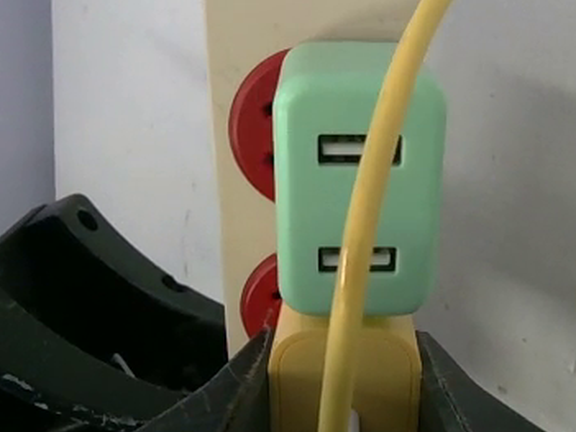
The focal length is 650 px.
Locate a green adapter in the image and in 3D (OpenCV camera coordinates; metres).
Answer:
(319, 207), at (0.005, -0.001, 0.104)

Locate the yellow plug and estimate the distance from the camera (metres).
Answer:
(388, 424), 0.117 metres

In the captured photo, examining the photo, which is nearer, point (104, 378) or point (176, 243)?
point (104, 378)

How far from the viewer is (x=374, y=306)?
110 millimetres

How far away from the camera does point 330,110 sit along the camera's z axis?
3.94 inches

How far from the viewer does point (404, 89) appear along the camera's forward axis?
0.10m

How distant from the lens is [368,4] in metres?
0.13

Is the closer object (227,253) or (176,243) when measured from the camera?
(227,253)

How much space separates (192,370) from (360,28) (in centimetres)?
12.1

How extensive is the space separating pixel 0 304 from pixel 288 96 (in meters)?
0.10

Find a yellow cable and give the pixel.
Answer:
[337,342]

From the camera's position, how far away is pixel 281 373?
4.55 inches

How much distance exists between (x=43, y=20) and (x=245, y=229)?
0.50 meters

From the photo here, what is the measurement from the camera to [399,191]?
4.03 inches

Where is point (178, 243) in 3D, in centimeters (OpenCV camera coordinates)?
(-6.6, 1.7, 39.8)

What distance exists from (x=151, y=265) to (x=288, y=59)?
0.372 feet

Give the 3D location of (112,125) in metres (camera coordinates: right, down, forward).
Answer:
(-0.120, -0.062, 0.467)

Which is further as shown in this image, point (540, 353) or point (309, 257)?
point (540, 353)

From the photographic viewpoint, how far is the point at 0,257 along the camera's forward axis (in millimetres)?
181

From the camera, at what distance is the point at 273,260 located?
0.15 m
